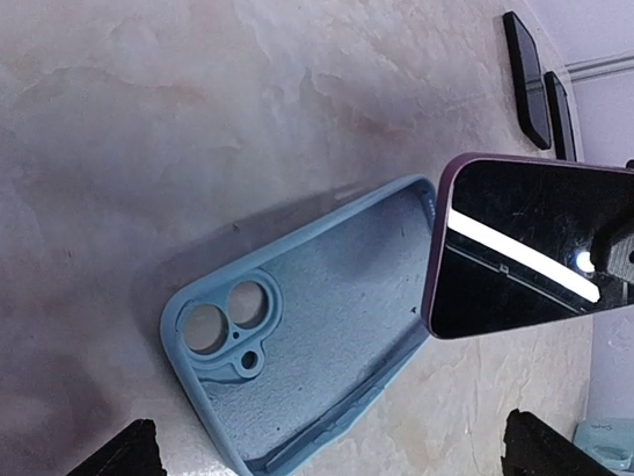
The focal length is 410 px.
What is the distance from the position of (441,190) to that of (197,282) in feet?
0.275

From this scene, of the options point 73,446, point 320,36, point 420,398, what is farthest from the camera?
point 420,398

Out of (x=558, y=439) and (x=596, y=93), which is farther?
(x=596, y=93)

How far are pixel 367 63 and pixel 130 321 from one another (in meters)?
0.163

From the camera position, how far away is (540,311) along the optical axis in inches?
6.04

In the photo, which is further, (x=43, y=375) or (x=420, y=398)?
(x=420, y=398)

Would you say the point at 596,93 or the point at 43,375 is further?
the point at 596,93

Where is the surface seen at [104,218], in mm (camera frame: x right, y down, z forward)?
(-61, -6, 107)

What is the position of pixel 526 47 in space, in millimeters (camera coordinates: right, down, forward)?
(235, -216, 385)

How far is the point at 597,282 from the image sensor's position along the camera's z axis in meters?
0.159

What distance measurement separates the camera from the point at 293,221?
155mm

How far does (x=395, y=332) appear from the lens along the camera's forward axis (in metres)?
0.191

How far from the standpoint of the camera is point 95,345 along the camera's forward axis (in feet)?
0.334

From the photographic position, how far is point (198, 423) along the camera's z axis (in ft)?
0.395

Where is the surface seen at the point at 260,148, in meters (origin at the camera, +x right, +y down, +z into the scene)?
(-0.021, -0.033, 0.147)

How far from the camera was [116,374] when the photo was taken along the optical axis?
4.13 inches

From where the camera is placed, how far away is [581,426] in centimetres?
48.4

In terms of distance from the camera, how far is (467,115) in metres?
0.269

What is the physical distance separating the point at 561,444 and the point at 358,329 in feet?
0.360

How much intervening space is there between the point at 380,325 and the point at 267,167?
0.089 meters

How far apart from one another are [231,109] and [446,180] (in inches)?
3.09

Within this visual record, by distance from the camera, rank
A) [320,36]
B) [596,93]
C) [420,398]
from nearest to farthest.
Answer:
[320,36], [420,398], [596,93]

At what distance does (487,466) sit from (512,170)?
0.247m
